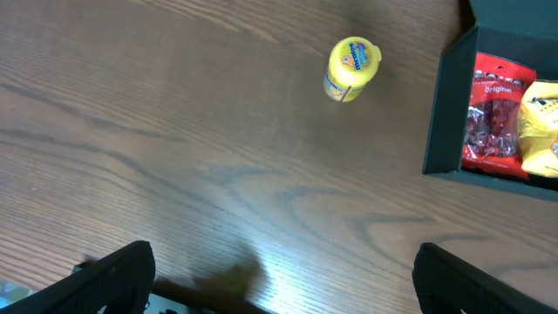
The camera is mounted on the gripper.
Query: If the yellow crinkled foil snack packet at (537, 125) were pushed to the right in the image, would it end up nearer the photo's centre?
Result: No.
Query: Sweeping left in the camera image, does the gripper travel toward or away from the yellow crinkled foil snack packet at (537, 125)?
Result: Away from.
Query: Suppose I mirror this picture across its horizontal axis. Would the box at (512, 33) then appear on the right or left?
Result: Right.
